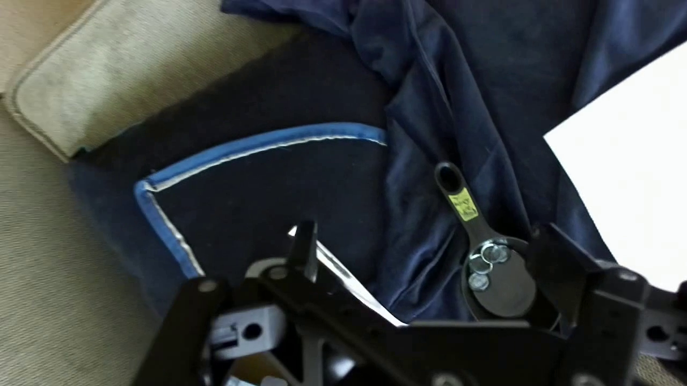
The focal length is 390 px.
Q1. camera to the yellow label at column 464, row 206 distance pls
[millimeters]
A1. Approx. 349 millimeters

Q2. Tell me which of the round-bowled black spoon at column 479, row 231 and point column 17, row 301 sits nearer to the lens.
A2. The round-bowled black spoon at column 479, row 231

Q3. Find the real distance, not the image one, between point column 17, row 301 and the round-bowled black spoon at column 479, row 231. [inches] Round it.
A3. Approx. 19 inches

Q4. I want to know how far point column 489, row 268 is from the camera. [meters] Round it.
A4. Approx. 0.36 meters

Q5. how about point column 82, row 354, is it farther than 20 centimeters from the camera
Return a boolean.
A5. True

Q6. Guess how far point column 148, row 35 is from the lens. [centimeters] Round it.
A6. Approx. 46 centimeters

